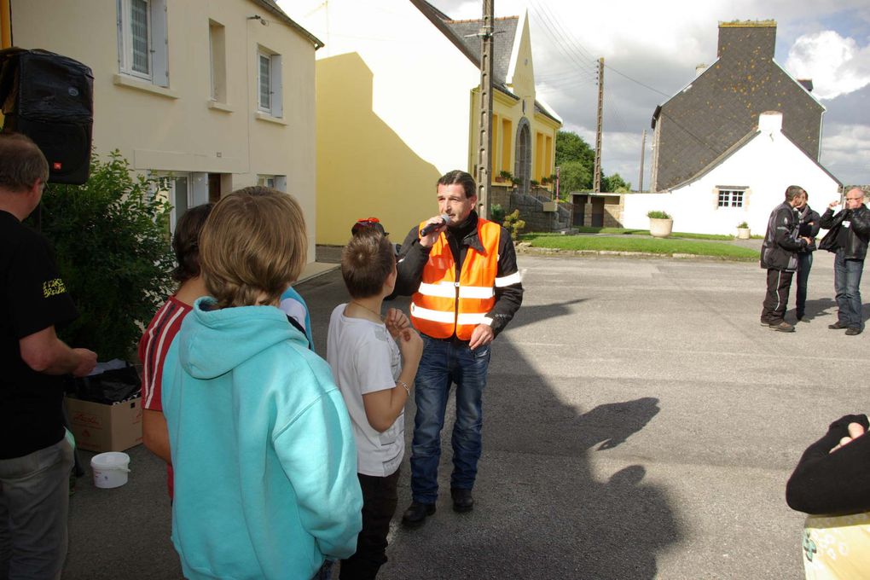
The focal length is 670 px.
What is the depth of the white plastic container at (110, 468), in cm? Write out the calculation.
Opposite edges: (92, 470), (130, 470)
Real size ≈ 24.4 cm
Size in the image = 130 - 92 = 38 px
Distance from the camera = focal length · real size / size in the image = 670 · 24.4 / 38 = 430.2 cm
